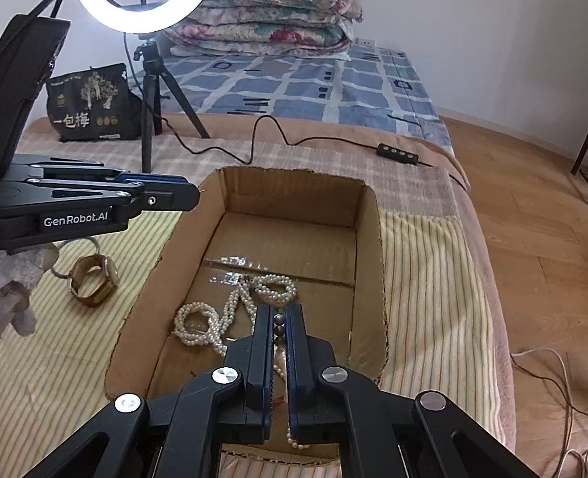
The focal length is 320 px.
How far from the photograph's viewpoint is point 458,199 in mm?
402

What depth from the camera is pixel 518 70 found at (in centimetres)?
113.5

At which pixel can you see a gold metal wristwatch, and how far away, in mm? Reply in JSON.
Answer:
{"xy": [92, 279], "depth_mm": 289}

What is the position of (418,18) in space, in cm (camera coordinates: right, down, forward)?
(60.1, -102.6, 113.1)

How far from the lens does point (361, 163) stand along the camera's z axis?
0.452 m

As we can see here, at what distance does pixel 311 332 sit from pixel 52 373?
0.812 feet

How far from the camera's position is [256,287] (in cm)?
27.9

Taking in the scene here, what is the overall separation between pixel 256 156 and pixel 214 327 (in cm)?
28.9

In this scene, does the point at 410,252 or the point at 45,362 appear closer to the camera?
the point at 45,362

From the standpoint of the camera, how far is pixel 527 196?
99.8 centimetres

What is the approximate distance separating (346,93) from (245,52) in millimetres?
517

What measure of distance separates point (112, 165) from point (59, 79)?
0.257 metres

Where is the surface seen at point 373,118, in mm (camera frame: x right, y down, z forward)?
(169, -252, 616)

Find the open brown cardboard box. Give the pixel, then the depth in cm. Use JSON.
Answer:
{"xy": [368, 250], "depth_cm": 27.8}

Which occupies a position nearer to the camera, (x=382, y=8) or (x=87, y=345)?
(x=87, y=345)

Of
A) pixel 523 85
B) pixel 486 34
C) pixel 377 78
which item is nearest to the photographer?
pixel 377 78

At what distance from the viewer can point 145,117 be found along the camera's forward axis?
1.336 feet

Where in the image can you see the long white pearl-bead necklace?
(232, 308)

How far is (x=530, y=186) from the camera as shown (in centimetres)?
105.1

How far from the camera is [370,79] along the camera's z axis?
0.849 metres
